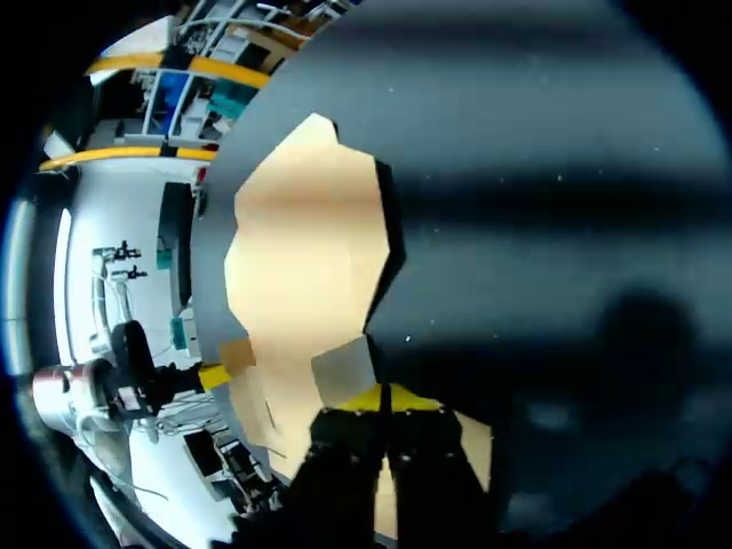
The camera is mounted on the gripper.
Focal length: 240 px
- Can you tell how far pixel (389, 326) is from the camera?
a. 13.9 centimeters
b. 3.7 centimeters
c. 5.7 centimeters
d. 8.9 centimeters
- a. 13.9 centimeters
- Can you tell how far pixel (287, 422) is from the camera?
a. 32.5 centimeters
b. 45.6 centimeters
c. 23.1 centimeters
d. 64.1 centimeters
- c. 23.1 centimeters
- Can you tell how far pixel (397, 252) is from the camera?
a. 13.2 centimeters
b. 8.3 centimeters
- a. 13.2 centimeters
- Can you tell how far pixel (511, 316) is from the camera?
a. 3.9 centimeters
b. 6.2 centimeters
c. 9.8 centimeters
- c. 9.8 centimeters
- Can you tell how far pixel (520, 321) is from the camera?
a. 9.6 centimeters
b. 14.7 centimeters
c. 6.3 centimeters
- a. 9.6 centimeters
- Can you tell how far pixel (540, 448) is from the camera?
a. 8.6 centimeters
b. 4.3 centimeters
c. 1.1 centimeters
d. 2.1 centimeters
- a. 8.6 centimeters
